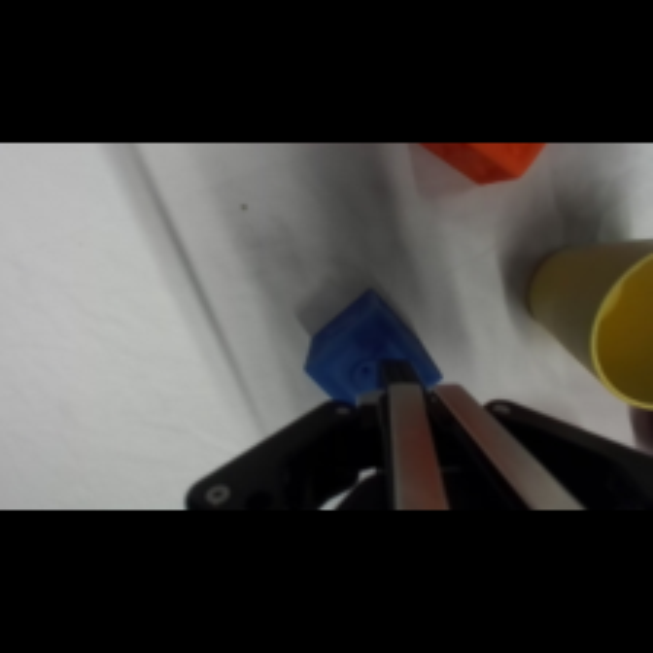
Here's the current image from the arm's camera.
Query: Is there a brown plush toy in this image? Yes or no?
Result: No
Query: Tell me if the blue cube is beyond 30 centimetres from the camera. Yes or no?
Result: No
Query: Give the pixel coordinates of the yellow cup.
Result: column 590, row 322
